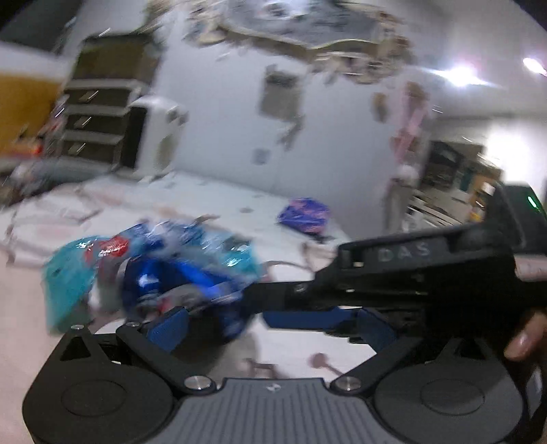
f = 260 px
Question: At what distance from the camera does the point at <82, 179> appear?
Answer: Somewhere near 0.598 m.

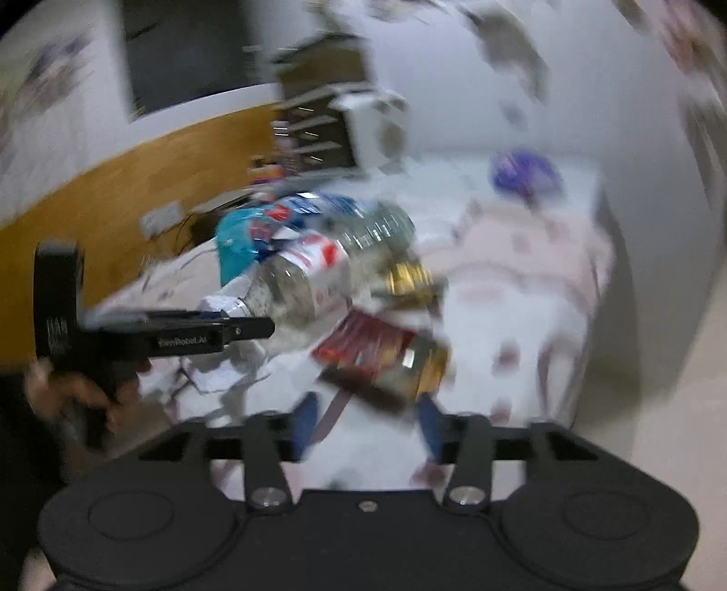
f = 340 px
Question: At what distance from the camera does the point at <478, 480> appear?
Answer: Somewhere near 0.061 m.

